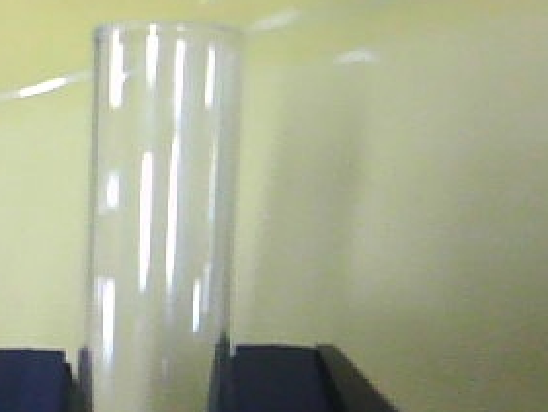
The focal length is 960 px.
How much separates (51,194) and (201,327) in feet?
0.367

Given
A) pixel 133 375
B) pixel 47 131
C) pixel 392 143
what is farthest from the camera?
pixel 47 131

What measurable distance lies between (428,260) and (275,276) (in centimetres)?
3.0

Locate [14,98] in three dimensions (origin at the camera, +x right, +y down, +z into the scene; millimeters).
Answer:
(-67, -28, 243)

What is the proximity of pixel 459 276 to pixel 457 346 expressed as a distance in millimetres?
12

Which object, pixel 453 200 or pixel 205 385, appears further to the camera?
pixel 453 200

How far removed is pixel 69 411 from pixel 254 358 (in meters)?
0.022

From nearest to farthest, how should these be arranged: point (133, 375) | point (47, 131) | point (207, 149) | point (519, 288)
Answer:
point (133, 375) < point (207, 149) < point (519, 288) < point (47, 131)

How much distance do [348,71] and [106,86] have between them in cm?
6.9

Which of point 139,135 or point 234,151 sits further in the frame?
point 234,151

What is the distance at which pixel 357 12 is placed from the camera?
194 millimetres

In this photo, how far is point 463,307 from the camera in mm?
166

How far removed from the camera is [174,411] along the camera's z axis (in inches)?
4.63

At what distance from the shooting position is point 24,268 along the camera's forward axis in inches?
8.79

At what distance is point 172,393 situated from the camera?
11.8cm

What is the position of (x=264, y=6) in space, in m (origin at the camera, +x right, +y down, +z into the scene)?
(-0.002, -0.042, 0.201)

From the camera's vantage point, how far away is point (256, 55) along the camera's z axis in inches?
8.09

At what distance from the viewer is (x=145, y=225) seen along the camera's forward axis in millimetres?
131

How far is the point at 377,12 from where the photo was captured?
0.628 feet

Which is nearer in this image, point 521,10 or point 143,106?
point 143,106

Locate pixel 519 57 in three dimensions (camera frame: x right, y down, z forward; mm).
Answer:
(42, -26, 175)

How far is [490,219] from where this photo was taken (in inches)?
6.63
